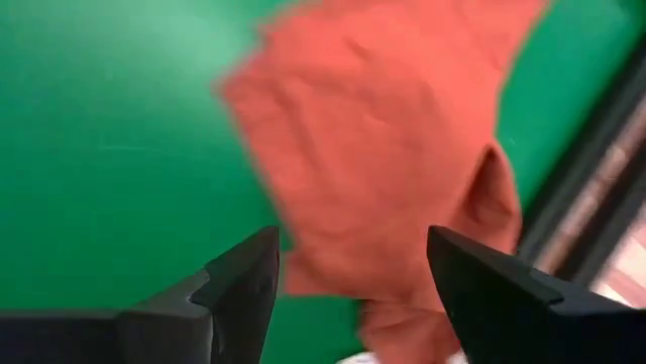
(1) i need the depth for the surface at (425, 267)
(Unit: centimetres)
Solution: around 19.0 cm
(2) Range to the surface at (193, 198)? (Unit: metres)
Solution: around 0.186 m
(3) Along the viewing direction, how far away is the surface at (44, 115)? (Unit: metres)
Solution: around 0.167 m
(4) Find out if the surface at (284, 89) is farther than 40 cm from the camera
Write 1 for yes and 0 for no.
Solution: 0
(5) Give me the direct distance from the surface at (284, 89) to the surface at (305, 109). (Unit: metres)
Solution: around 0.016 m
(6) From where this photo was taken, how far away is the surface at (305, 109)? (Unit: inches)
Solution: around 7.4 in
